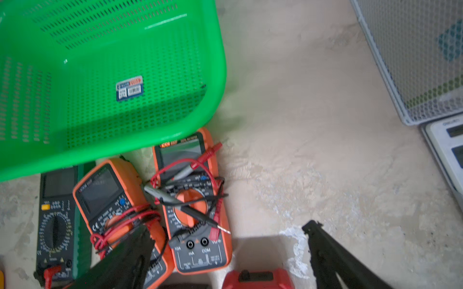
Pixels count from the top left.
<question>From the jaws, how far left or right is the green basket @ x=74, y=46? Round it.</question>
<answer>I'd say 30 centimeters to the left.</answer>
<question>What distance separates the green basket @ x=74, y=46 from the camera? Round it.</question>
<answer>32 centimeters, roughly.</answer>
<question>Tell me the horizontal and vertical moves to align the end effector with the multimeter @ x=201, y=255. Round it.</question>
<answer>Correction is 4 centimeters to the left and 12 centimeters down.</answer>
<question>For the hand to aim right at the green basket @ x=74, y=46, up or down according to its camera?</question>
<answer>Should be up.</answer>
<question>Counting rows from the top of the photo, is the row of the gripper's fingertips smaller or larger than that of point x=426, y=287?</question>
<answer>The row number is smaller for the gripper's fingertips.</answer>
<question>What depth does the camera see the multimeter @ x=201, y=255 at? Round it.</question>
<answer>Approximately 21 centimeters.</answer>
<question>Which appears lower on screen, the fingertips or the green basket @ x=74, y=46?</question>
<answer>In the picture, the fingertips appear lower than the green basket @ x=74, y=46.</answer>
